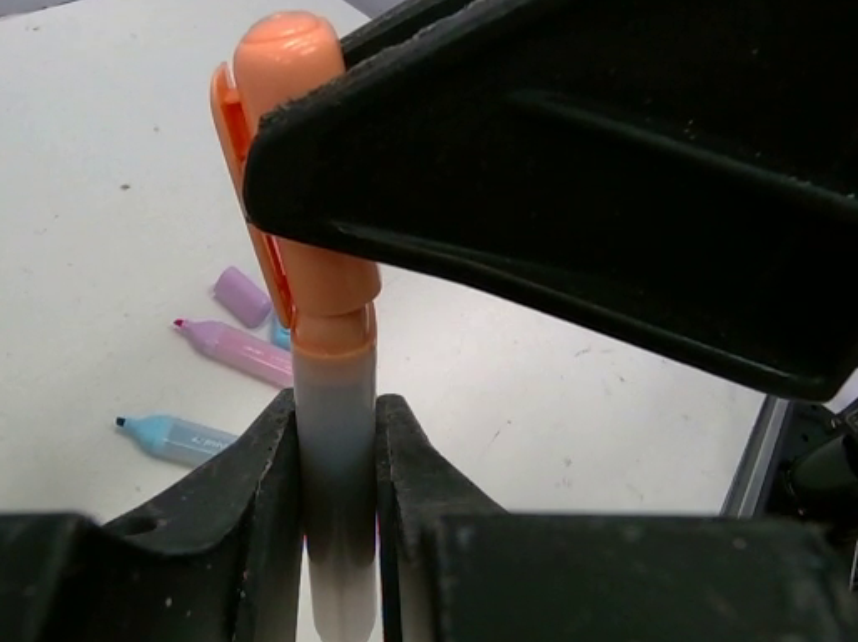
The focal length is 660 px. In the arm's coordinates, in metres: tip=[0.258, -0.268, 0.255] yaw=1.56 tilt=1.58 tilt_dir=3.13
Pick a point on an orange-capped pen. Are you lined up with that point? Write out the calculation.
Orange-capped pen: pixel (292, 69)
Where the gripper would land if it went straight down: (344, 408)
Error right in the picture ≈ -0.026 m
Error up in the picture ≈ -0.002 m
Picture right, in the arm's axes = (cos(yaw), sin(yaw)) = (cos(1.56), sin(1.56)) = (0.011, 1.000)
Picture up, in the arm's axes = (-sin(yaw), cos(yaw)) = (-1.000, 0.011)
Move = error right × picture right + error up × picture up = -0.026 × (0.011, 1.000) + (-0.002) × (-1.000, 0.011) = (0.002, -0.026) m
New position = tip + move = (0.258, -0.268) + (0.002, -0.026) = (0.260, -0.294) m
Length of the move = √(0.002² + (-0.026)²) = 0.026 m
Lined up (within 0.02 m)? 0.026 ≥ 0.02, so no
